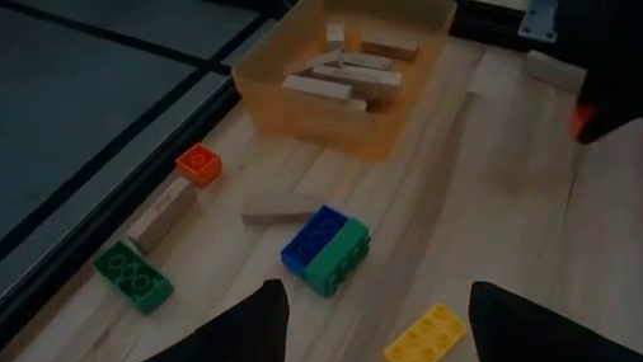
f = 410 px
Q: To make the orange brick seen at [198, 163] bump the small blue block seen at [328, 220] by a sideways shove, should the shove go leftward or rightward, as the camera sees it?
A: rightward
Q: Suppose the yellow brick seen at [436, 332] moved straight down the image without any sideways drift. Would it end up in the left half of the frame?
A: no
Q: If this photo were rotated 180 degrees, would the orange brick seen at [198, 163] end up left of centre?
A: no
Q: If the tan wooden block seen at [162, 216] were exchanged with the yellow brick seen at [436, 332], would the tan wooden block seen at [162, 216] have to travel rightward in the camera's view?
A: yes
Q: If the image is split into two equal columns numbered 0 and 1 from the left, which holds the tan wooden block seen at [162, 216], column 0 or column 1?
A: column 0
Q: If a level laser beam moves upward across the image from its bottom, which of the orange brick seen at [198, 163] or the small blue block seen at [328, 220] does it cross first?
A: the small blue block
